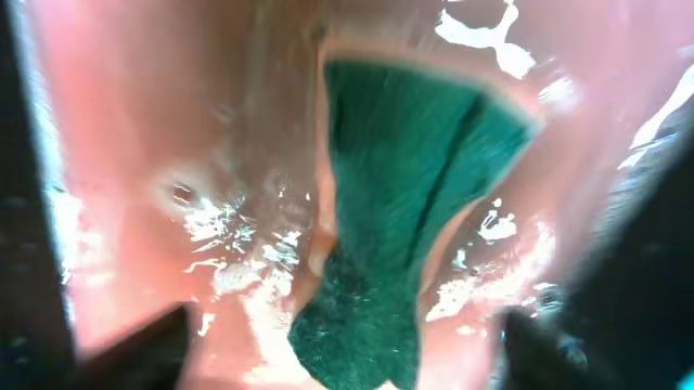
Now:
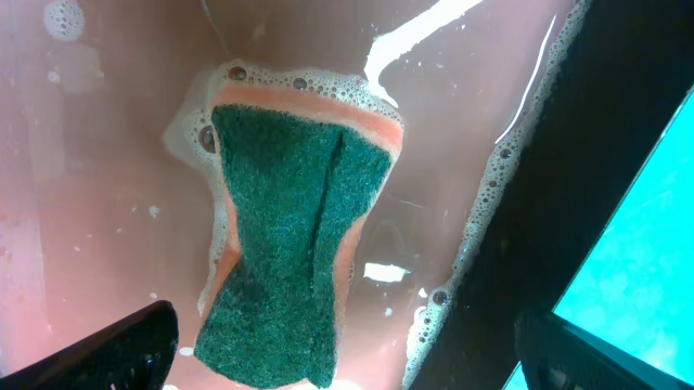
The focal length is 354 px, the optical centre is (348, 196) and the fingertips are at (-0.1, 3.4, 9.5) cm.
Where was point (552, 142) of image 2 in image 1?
out of view
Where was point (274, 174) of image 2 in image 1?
[396, 141]
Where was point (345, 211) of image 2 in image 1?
[464, 191]
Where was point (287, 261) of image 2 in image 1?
[396, 247]
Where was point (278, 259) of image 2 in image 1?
[387, 245]
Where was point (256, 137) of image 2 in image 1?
[379, 92]
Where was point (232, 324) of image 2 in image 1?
[326, 312]
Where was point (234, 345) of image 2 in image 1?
[324, 337]
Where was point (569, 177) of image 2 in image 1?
out of view
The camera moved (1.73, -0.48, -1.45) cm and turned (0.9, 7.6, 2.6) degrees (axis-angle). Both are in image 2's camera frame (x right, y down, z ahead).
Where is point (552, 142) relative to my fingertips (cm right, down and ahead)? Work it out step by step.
Match in image 1: out of view, so can't triangulate
Estimated depth ≈ 10.3 cm
Right of the camera = (x − centre x) × depth ÷ focal length = (552 − 348) × 10.3 ÷ 354 = 5.9 cm
Down from the camera = (y − centre y) × depth ÷ focal length = (142 − 196) × 10.3 ÷ 354 = -1.6 cm
Offset = (right, down, depth) − fingertips = (5.9, -1.6, 10.3) − (-0.1, 3.4, 9.5) = (6.0, -5.0, 0.8) cm
Would the fingertips close on that exact spot? no
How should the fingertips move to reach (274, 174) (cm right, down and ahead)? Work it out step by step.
Match in image 1: (396, 141)
Lens distortion: small
Without the rotation = (396, 141) rotated by (-0.9, -7.6, -2.6) degrees = (346, 146)
Disparity in x = 346 − 274 = 72 px
Pixels from centre = 346 − 348 = -2 px
Depth = (focal length × move right − pixels from centre × move ahead) ÷ disparity = (354 × 1.73 − (-2) × (-1.45)) ÷ 72 = (612.42 − 2.9) ÷ 72 = 609.52 ÷ 72 = 8.5 cm
Right of the camera = (x − centre x) × depth ÷ focal length = (274 − 348) × 8.5 ÷ 354 = -1.8 cm
Down from the camera = (y − centre y) × depth ÷ focal length = (174 − 196) × 8.5 ÷ 354 = -0.5 cm
Offset = (right, down, depth) − fingertips = (-1.8, -0.5, 8.5) − (-0.1, 3.4, 9.5) = (-1.7, -3.9, -1.0) cm
Would the fingertips close on that exact spot? no
